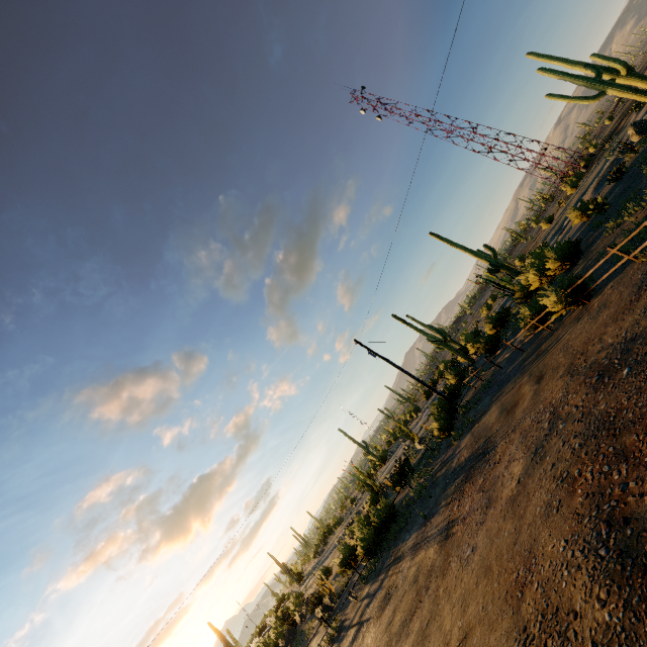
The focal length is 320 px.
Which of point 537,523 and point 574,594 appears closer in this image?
point 574,594

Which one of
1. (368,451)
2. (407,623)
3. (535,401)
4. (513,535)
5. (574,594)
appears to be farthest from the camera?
(368,451)

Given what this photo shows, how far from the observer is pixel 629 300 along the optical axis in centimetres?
895

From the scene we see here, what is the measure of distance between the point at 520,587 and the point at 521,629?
2.35ft

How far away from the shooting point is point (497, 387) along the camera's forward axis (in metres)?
17.0

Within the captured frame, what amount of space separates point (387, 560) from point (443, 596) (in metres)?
8.95

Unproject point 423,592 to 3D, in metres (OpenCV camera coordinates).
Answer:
(2.96, 8.01, 9.62)

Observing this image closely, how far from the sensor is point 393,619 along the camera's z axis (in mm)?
10422

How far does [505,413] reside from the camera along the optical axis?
1306 centimetres

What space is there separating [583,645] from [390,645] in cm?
779

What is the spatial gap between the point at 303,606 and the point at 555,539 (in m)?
36.9

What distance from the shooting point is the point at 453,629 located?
268 inches

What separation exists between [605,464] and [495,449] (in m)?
6.44

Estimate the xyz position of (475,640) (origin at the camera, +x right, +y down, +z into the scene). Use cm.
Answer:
(277, 578, 590)

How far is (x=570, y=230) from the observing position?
27.5m

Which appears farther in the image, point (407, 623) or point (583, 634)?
point (407, 623)

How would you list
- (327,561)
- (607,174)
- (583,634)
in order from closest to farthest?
(583,634), (607,174), (327,561)

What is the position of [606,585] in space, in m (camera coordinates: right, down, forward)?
(3.54, 3.29, 4.06)

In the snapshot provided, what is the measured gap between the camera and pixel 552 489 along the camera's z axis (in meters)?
6.41

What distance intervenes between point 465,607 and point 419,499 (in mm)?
11384

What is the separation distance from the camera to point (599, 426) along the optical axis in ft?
20.7

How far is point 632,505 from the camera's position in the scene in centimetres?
446

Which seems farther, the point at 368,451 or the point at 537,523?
the point at 368,451
